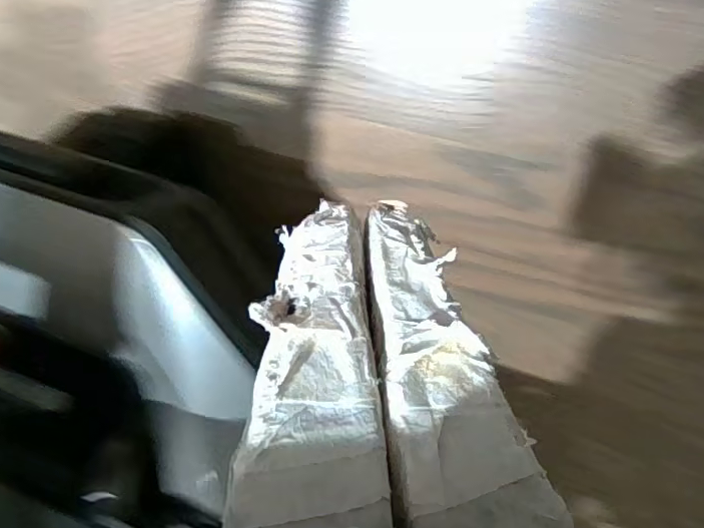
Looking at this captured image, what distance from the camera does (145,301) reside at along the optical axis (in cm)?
37.8

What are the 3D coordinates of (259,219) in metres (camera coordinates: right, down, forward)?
(-0.091, -0.043, 0.628)

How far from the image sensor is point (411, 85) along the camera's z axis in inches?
21.51

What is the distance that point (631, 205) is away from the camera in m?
0.53

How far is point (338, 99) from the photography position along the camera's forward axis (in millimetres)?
567

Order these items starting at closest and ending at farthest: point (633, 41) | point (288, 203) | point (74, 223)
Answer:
1. point (74, 223)
2. point (633, 41)
3. point (288, 203)

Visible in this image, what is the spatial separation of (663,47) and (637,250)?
15.8 centimetres

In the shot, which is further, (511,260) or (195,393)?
(511,260)

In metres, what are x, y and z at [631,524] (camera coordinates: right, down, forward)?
(0.269, 0.252, 0.639)

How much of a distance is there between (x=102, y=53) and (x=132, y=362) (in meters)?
0.35

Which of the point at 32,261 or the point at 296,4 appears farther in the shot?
the point at 296,4

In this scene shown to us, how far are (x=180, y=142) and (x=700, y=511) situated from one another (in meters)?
0.60

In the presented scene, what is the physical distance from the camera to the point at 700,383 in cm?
56.8

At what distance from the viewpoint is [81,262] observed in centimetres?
38.2

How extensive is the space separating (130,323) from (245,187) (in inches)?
10.24

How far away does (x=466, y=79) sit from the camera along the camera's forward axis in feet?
1.75

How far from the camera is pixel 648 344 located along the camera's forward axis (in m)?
0.57

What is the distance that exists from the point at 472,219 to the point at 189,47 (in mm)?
301

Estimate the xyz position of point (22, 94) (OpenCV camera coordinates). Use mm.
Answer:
(-346, -178, 652)

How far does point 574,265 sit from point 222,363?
32.7 centimetres

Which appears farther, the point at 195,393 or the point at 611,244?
the point at 611,244

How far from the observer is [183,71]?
595mm

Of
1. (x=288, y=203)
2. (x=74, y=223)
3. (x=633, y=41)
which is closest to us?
(x=74, y=223)
